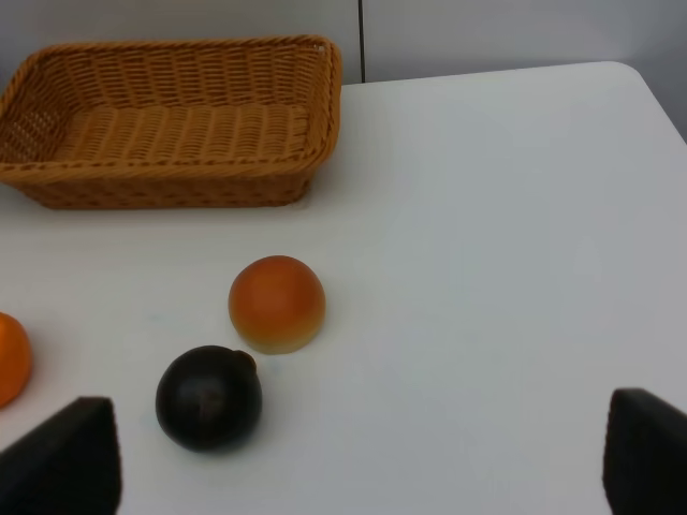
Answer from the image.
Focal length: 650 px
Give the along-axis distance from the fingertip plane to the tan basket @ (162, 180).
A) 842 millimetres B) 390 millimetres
B
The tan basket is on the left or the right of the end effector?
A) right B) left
B
